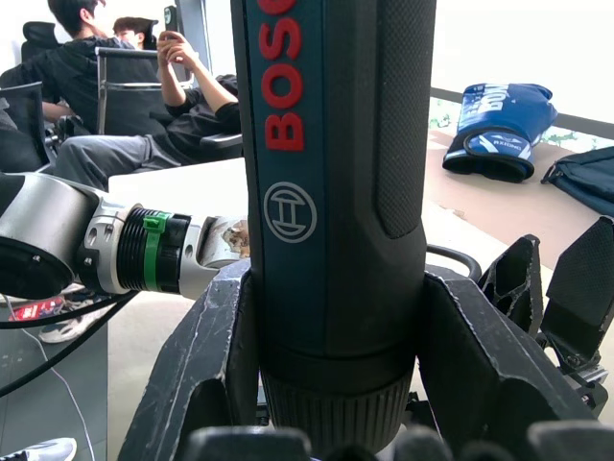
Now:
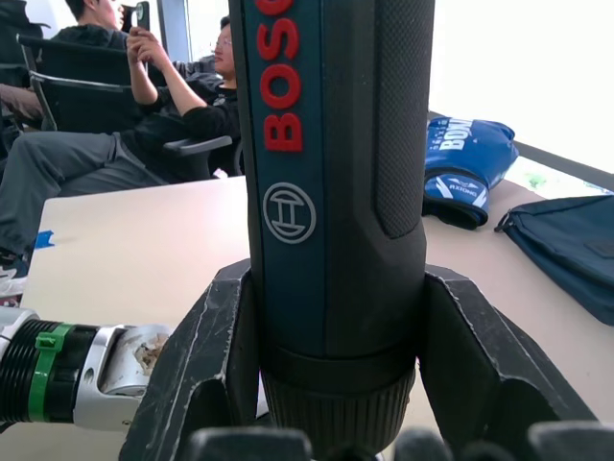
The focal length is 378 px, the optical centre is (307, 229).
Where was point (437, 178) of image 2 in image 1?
[480, 136]
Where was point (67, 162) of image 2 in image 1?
[109, 163]
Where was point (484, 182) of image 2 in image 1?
[527, 138]
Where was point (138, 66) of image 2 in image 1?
[168, 69]
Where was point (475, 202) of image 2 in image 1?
[520, 155]
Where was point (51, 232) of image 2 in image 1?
hidden
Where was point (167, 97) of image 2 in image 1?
[194, 98]
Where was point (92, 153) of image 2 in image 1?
[130, 154]
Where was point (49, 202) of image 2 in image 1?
[114, 181]
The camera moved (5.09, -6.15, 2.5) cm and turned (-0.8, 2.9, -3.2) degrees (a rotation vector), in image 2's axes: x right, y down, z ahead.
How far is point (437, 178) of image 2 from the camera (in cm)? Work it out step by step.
In image 1: (480, 136)
Lens distortion: small
Corrected for the turn = (480, 136) rotated by (0.8, -2.9, 3.2) degrees = (463, 142)
Shift in y = 142 - 178 = -36 px
Pixels from centre = 142 - 229 = -87 px
Depth = (focal length · move down - pixels from centre · move ahead) / shift = (378 · (-6.15) - (-87) · 2.5) / (-36) = (-2324.7 - (-217.5)) / (-36) = -2107.2 / (-36) = 58.5 cm
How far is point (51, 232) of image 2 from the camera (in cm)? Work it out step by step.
In image 1: hidden, so can't triangulate
Depth ≈ 47.6 cm
